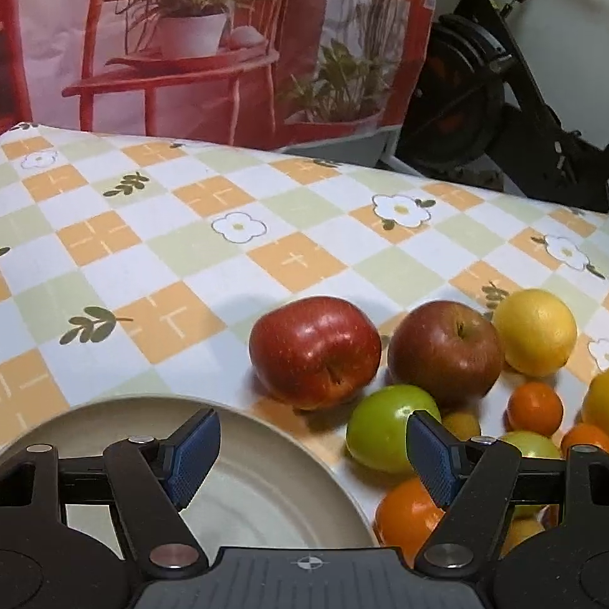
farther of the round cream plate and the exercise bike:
the exercise bike
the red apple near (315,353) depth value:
23 centimetres
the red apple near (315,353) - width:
6 centimetres
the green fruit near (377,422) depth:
22 centimetres
